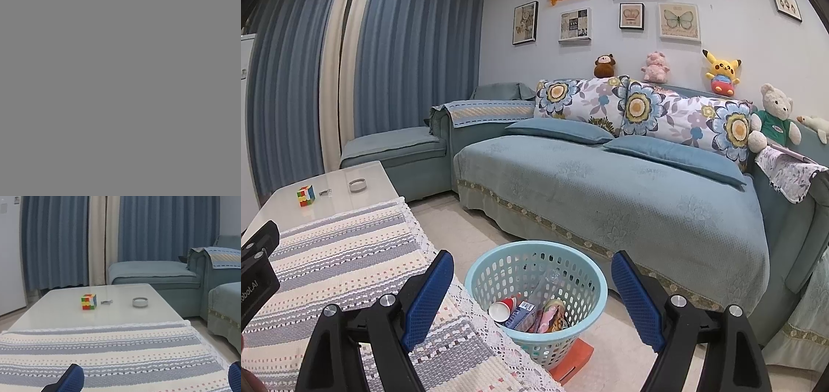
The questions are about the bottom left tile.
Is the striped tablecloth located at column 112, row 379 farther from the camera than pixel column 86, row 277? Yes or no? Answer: no
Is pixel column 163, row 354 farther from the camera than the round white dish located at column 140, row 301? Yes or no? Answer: no
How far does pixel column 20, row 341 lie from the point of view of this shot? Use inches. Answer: About 20.2 in.
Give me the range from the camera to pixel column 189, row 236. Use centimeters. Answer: Pixel column 189, row 236 sits about 229.8 cm away.
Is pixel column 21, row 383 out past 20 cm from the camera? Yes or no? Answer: yes
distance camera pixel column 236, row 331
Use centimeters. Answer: Around 93.1 cm.
